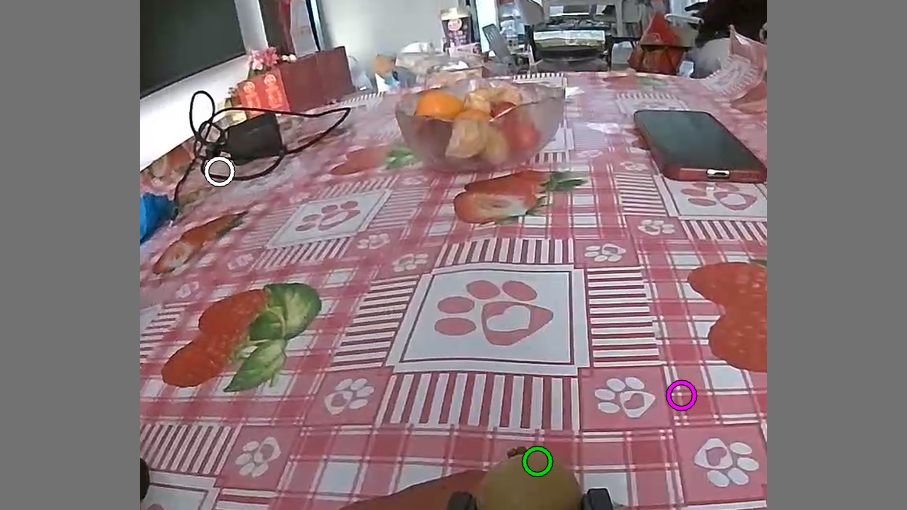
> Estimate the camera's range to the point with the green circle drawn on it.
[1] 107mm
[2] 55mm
[1] 107mm
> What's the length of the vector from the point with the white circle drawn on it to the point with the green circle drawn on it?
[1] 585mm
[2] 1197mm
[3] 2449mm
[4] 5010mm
[1] 585mm
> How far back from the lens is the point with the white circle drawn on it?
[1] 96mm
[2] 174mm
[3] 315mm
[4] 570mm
[4] 570mm
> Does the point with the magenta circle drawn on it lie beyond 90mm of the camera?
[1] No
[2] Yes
[2] Yes
